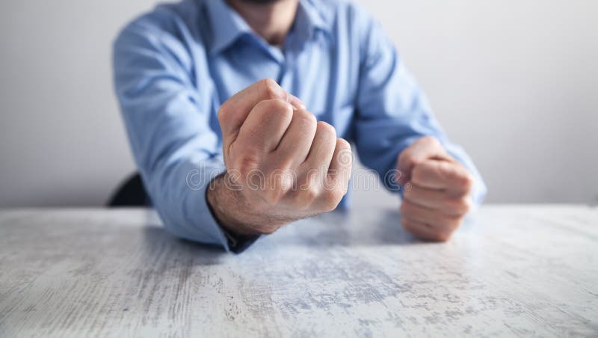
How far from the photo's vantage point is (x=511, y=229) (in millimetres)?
755

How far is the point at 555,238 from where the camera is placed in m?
0.70

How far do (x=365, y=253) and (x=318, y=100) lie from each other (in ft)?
1.76

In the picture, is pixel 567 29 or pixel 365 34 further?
pixel 567 29

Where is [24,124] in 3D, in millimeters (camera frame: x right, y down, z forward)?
(-886, -143, 1534)

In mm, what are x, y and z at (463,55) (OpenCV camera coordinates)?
(589, -407, 1709)

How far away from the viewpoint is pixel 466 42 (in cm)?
171

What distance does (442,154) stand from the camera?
2.43ft

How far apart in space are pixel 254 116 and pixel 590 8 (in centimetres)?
183

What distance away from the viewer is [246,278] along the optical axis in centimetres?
49

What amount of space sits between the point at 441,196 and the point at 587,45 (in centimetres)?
147

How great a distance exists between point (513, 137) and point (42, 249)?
1634mm

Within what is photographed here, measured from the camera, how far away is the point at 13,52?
1.49m

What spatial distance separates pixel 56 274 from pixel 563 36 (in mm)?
1855

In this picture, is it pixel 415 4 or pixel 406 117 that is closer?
pixel 406 117

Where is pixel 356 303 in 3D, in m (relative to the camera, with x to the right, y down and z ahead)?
(0.05, 0.12, 0.41)

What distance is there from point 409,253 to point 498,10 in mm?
1427

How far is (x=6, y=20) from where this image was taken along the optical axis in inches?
57.7

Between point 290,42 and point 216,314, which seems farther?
point 290,42

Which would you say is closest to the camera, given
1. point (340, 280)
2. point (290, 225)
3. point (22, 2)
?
point (340, 280)

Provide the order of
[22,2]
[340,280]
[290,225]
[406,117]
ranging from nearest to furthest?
[340,280] < [290,225] < [406,117] < [22,2]

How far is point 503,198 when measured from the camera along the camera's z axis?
71.2 inches

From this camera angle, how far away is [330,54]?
42.7 inches
